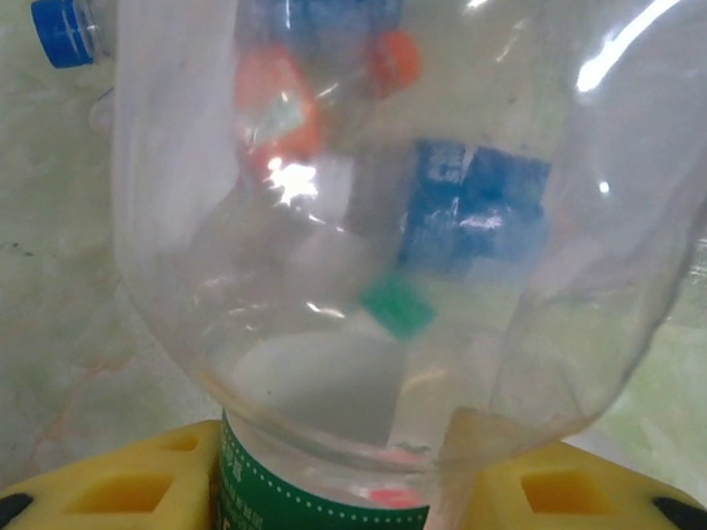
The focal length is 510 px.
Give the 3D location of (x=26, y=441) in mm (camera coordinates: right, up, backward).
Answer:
(-134, -72, -203)

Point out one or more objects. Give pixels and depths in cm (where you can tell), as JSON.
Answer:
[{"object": "green-labelled bottle", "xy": [408, 201]}, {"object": "blue-capped bottle", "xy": [64, 30], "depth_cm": 21.7}]

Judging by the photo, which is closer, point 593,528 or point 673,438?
point 593,528

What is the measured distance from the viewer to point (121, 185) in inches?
9.39

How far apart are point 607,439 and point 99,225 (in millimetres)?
267

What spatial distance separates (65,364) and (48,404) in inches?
0.68

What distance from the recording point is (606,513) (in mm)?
65

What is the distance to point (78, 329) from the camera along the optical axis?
220 millimetres

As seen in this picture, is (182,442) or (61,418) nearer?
(182,442)

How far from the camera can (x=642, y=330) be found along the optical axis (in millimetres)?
279

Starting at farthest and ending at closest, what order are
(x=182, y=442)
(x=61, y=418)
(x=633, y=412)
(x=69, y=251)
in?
(x=633, y=412) > (x=69, y=251) > (x=61, y=418) > (x=182, y=442)

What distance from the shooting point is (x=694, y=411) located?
10.67 inches

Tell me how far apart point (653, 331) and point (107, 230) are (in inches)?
11.21

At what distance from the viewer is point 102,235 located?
9.21 inches

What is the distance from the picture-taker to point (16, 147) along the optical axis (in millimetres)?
238

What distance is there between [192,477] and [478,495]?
0.040 m

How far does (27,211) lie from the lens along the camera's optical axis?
0.755 ft

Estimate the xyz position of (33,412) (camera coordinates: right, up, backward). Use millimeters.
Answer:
(-134, -62, -207)
